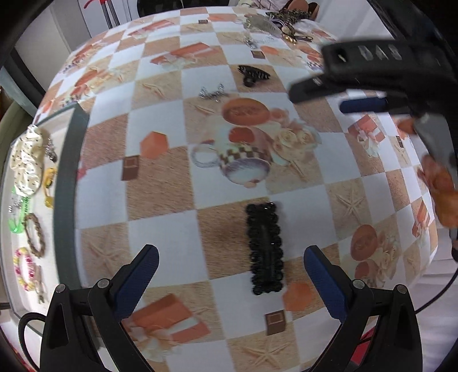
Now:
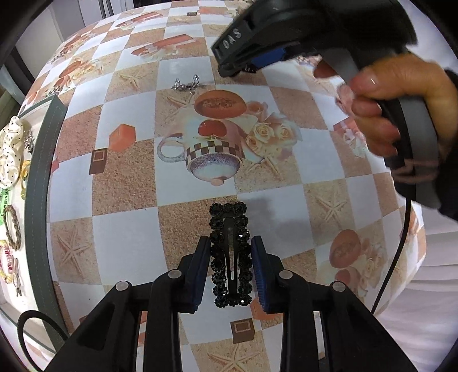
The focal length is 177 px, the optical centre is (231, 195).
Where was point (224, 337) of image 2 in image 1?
[258, 330]
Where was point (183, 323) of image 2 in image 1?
[221, 319]
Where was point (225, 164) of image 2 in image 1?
[256, 168]
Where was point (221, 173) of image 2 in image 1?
[254, 177]
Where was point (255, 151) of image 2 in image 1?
[282, 155]
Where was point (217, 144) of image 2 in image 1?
[247, 149]
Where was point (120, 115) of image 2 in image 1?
[149, 123]
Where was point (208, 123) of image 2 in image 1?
[237, 130]
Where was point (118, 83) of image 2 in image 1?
[142, 92]
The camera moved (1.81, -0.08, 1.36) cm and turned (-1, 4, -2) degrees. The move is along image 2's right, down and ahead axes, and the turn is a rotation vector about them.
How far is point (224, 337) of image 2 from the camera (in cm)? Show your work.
Match in image 1: (258, 330)
Lens distortion: too large to triangulate
Depth: about 11.9 cm
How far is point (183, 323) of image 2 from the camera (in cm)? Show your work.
Match in image 1: (221, 319)
Lens distortion: too large to triangulate
Depth: about 11.7 cm
